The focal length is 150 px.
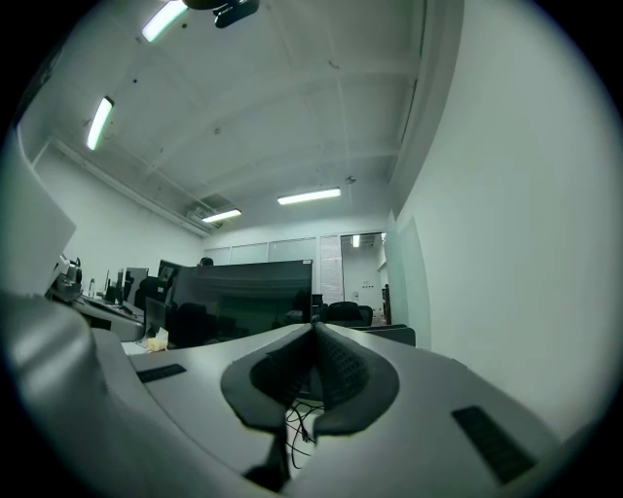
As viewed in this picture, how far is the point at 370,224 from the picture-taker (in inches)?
135.76

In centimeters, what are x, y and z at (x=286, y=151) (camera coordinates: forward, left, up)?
(294.1, 58.8, 221.5)

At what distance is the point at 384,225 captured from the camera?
132.02 inches

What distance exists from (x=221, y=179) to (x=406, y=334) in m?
4.693

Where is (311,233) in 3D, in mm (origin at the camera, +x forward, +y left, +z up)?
(3725, 20, 390)

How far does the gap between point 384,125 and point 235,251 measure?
4994 mm

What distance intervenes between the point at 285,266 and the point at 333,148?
3369 mm

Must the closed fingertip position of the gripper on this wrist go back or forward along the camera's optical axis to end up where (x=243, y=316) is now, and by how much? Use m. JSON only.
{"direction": "forward", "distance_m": 0.298}

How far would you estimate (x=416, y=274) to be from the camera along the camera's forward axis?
2.016 m

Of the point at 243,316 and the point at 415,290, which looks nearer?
the point at 243,316

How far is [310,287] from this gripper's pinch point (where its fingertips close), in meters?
0.290

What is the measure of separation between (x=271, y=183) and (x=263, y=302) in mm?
4103

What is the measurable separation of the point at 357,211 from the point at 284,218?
200.0cm

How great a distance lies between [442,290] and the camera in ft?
4.502

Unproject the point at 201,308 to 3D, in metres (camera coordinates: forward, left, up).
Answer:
(0.453, 0.414, -0.223)

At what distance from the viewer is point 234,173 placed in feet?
11.035

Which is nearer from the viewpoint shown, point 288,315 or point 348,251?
point 288,315

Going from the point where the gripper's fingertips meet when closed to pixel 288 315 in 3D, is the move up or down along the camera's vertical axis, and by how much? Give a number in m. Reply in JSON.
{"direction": "down", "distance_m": 0.126}

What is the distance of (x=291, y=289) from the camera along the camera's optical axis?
402 mm

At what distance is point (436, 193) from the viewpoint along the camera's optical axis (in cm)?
140.8

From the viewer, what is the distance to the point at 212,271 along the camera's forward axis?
1.659 ft

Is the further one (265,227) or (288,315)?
(265,227)

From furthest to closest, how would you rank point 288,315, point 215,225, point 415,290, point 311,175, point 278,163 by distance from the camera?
point 215,225, point 311,175, point 278,163, point 415,290, point 288,315

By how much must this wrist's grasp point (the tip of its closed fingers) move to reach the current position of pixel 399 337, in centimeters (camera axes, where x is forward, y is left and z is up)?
(24.7, -25.8, -20.2)

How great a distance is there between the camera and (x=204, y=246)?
15.284ft

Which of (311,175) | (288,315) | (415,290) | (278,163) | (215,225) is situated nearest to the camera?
(288,315)

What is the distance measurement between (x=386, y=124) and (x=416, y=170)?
111.2 cm
